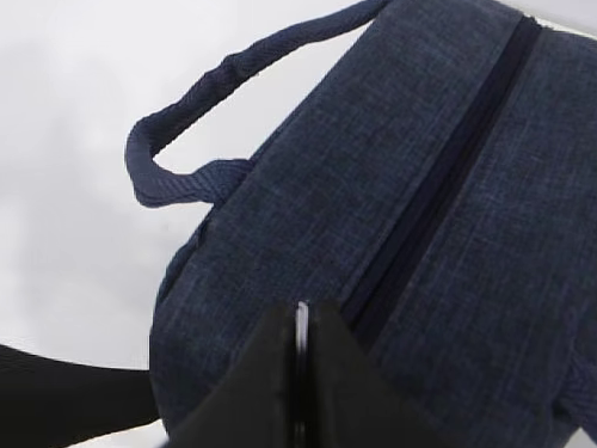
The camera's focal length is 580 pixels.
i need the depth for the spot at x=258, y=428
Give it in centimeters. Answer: 7.5 centimeters.
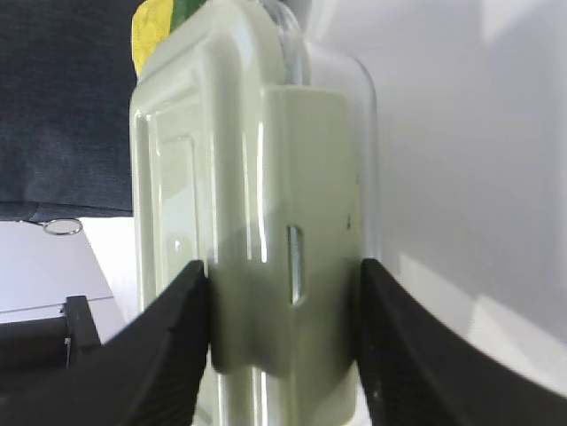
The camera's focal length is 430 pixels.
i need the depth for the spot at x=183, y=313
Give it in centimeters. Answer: 8.8 centimeters.
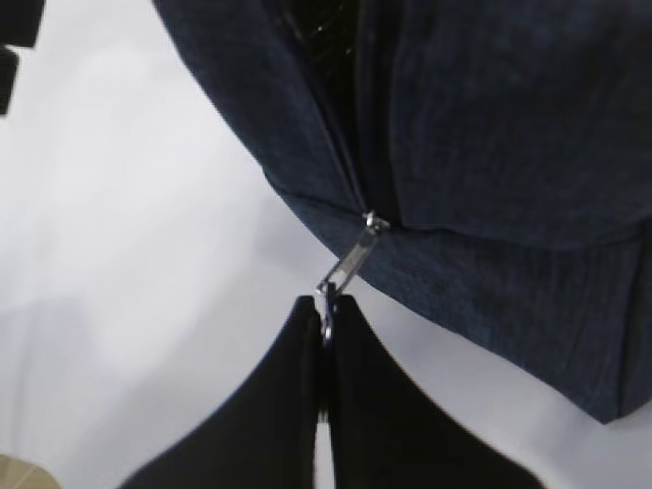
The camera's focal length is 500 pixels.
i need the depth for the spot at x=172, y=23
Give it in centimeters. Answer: 9.6 centimeters.
